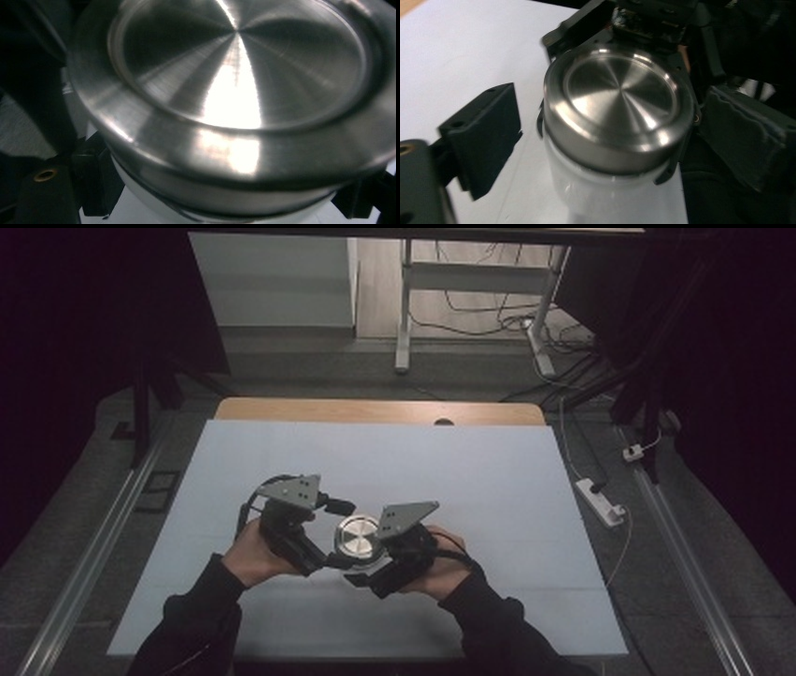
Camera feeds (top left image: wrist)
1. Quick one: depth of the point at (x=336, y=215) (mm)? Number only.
172
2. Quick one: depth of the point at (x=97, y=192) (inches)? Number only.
3.0
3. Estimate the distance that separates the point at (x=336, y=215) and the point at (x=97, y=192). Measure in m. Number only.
0.193
